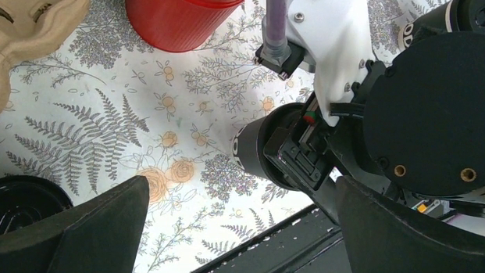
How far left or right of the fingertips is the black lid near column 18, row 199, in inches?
Left by 7.7 inches
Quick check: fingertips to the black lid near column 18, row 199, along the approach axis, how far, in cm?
Approx. 6.0 centimeters
